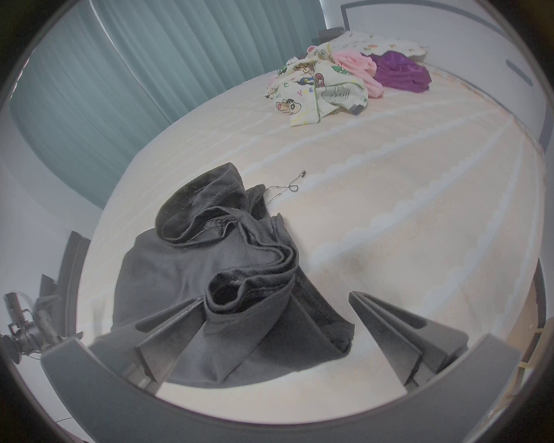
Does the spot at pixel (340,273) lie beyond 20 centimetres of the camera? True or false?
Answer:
False.
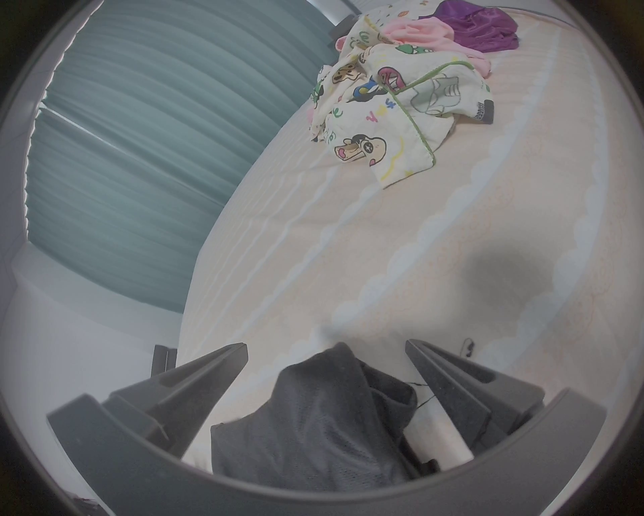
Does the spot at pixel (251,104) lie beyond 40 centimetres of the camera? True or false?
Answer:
True.
